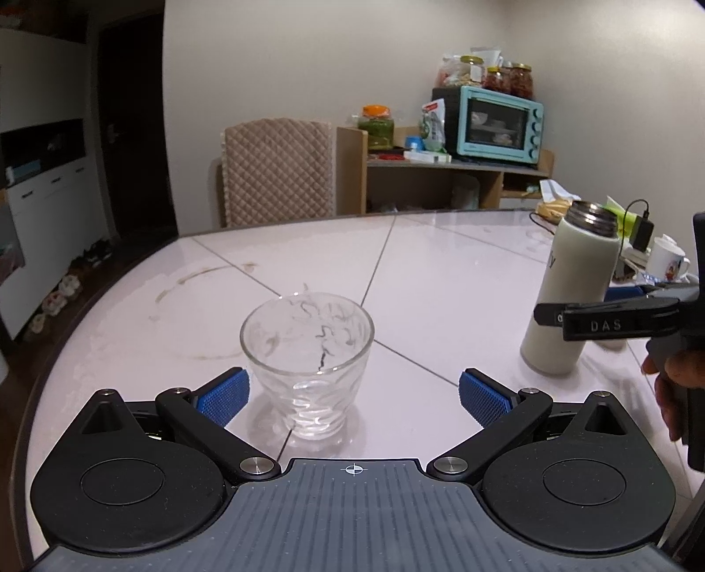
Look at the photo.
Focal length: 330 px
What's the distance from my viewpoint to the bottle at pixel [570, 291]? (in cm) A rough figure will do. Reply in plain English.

Along the camera's viewing axis, the bottle at pixel [570, 291] is 24 cm out.

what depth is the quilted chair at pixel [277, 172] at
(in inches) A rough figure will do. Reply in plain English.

In this image, the depth of the quilted chair at pixel [277, 172] is roughly 45 in.

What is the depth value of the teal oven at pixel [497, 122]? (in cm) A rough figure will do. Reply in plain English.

The teal oven at pixel [497, 122] appears at a camera distance of 115 cm.

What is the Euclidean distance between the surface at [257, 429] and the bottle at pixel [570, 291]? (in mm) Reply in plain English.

The surface at [257, 429] and the bottle at pixel [570, 291] sit about 281 mm from each other.

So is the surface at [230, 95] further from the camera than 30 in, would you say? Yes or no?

yes

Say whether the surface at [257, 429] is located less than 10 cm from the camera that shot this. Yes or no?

no

